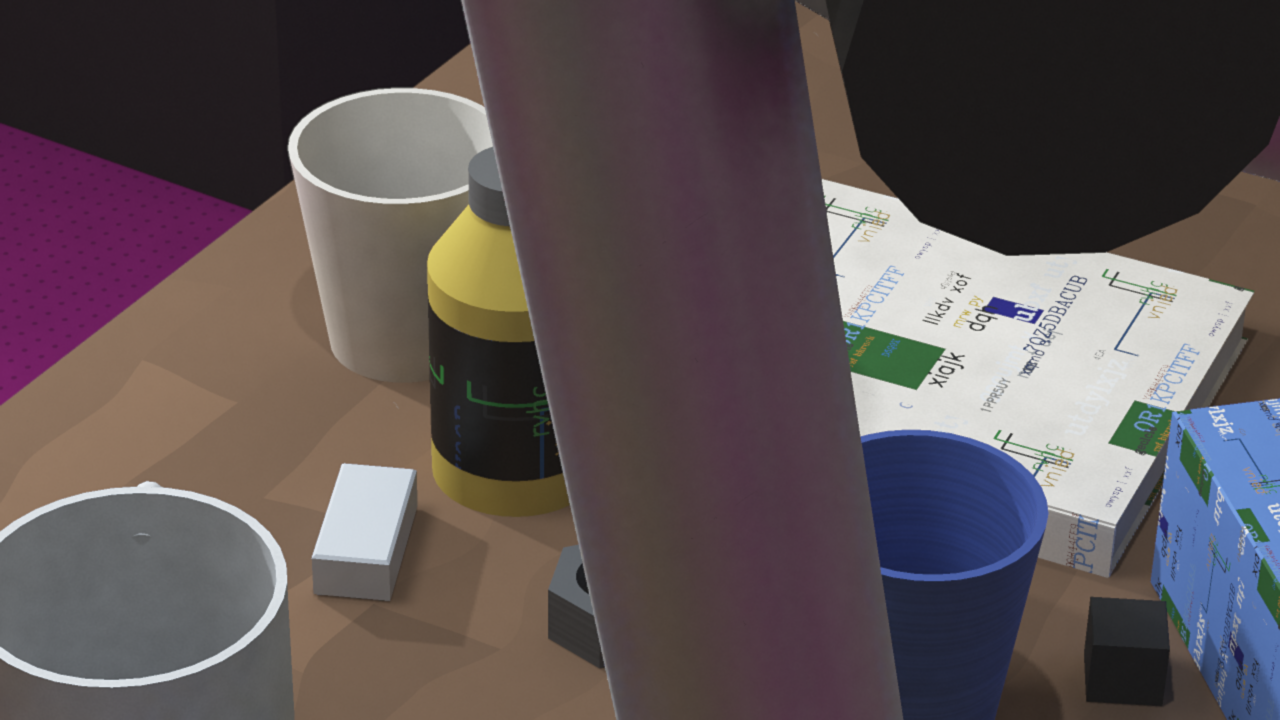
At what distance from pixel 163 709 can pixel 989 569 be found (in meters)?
0.240

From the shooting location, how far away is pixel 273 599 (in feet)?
3.150

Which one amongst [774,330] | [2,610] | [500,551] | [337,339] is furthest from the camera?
[337,339]

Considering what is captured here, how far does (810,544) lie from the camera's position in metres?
0.684

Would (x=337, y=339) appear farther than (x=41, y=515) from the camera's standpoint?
Yes

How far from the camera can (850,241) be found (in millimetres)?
1258

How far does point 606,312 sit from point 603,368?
0.014m

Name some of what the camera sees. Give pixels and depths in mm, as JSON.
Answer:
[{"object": "cube", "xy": [1126, 651], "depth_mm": 1067}, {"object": "block", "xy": [365, 532], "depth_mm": 1118}]

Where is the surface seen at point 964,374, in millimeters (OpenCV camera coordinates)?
(113, 5, 1189)

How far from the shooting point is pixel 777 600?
688 mm

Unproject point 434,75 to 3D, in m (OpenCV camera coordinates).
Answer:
(-0.084, -0.116, 1.396)

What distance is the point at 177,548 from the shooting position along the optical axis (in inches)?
39.76

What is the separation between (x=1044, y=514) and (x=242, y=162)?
76.92 inches

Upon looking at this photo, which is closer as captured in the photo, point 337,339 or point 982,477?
point 982,477

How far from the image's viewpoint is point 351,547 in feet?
3.648

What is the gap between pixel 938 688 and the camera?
3.331ft

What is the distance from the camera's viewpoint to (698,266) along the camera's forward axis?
2.097 feet

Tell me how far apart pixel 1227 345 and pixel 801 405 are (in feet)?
1.922
